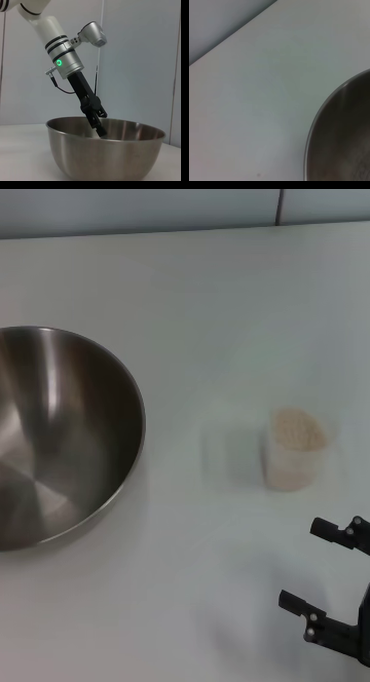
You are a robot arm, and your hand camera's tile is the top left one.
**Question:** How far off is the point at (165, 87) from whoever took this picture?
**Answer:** I'd say 73.6 centimetres.

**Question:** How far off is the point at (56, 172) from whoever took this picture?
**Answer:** I'd say 44.9 centimetres.

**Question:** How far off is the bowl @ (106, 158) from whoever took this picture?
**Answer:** I'd say 33.9 centimetres.

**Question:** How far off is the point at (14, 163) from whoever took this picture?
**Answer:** I'd say 48.6 centimetres.

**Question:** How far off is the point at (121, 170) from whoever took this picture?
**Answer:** I'd say 34.7 centimetres.

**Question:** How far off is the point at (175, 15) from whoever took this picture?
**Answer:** I'd say 70.4 centimetres.

